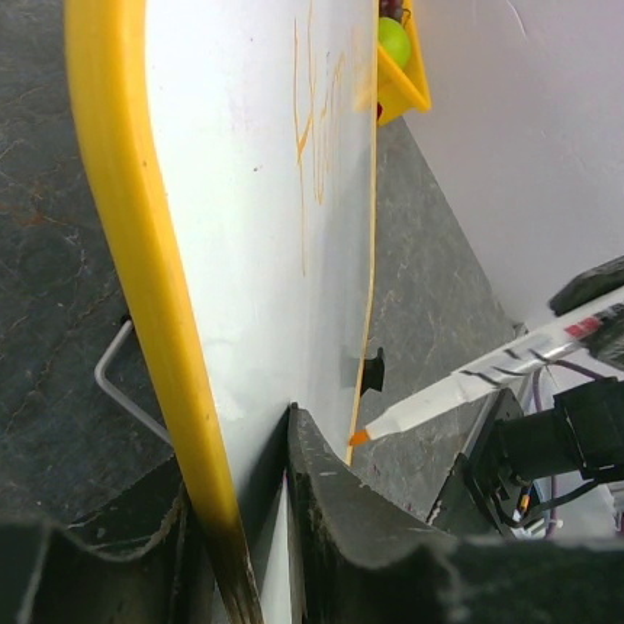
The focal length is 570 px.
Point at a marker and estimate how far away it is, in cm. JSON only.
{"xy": [550, 341], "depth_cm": 15.7}
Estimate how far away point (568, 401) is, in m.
0.52
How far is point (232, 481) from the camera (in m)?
0.09
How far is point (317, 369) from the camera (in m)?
0.18
